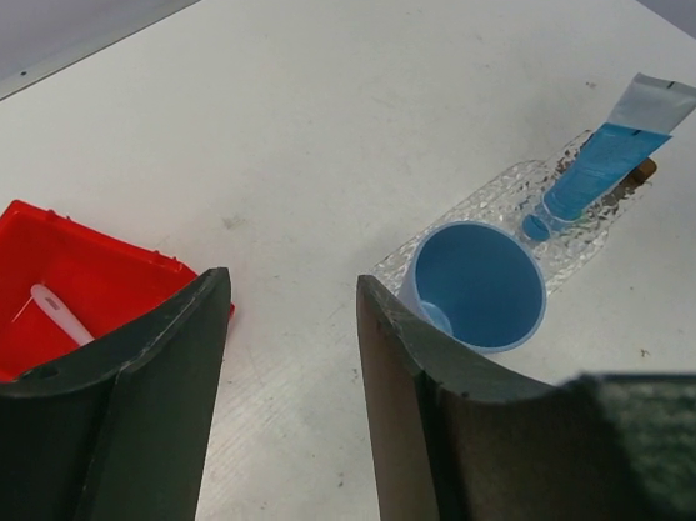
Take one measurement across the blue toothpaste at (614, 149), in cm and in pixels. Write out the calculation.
True size ≈ 16.2 cm
Edges: (534, 239), (675, 83)
Apparent size = √((675 − 534)² + (239 − 83)²) = 210 px
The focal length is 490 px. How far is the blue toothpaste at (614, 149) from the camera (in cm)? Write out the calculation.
Distance from the camera = focal length × true size ÷ apparent size = 490 × 16.2 ÷ 210 = 37.8 cm
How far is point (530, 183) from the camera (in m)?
0.501
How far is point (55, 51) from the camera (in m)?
0.545
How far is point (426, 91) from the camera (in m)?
0.547
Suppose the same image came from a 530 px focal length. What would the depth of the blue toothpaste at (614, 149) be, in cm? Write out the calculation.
Distance from the camera = focal length × true size ÷ apparent size = 530 × 16.2 ÷ 210 = 40.9 cm
